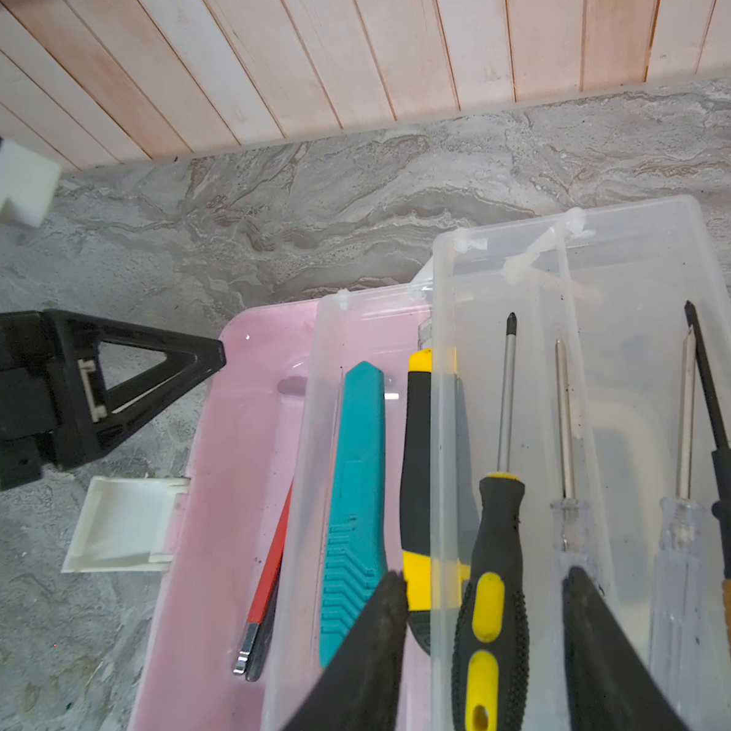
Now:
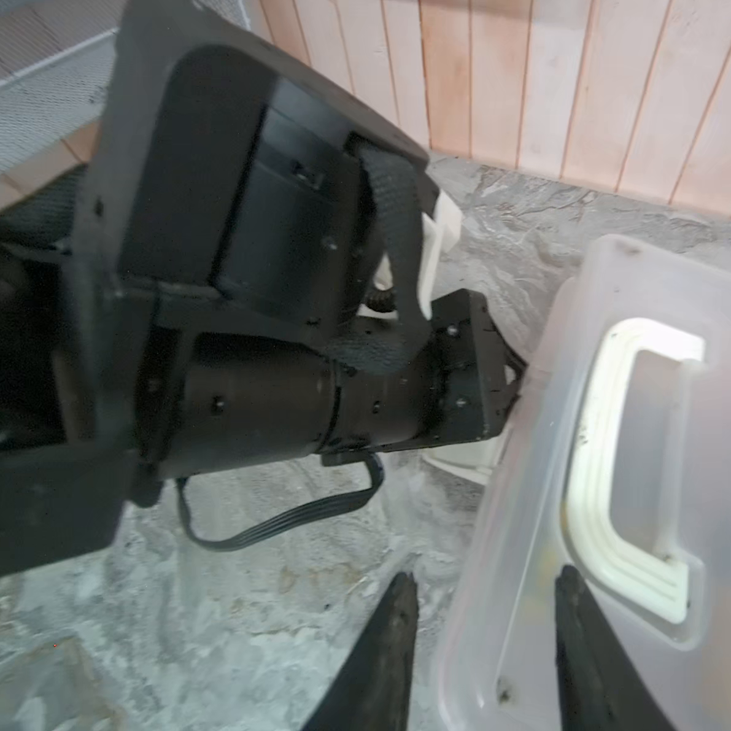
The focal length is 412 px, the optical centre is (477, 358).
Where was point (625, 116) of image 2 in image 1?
[290, 46]
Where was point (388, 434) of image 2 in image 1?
moved
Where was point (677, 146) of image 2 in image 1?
[360, 57]
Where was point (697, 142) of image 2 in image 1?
[373, 44]
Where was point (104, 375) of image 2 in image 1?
moved
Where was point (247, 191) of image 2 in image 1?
moved
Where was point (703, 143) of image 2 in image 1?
[380, 43]
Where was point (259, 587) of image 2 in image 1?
[8, 713]
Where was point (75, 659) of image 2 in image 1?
out of view
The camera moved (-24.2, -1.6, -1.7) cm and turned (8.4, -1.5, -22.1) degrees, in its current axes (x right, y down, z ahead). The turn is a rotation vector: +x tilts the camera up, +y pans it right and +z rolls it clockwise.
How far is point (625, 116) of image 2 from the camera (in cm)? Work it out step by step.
Same point in image 1: (290, 46)
Lens distortion: small, but non-square pixels can throw off triangulation
Depth by eye ≈ 48.9 cm
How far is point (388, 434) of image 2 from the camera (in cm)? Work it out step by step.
Same point in image 1: it moved, so can't triangulate
Depth by eye ≈ 17.9 cm
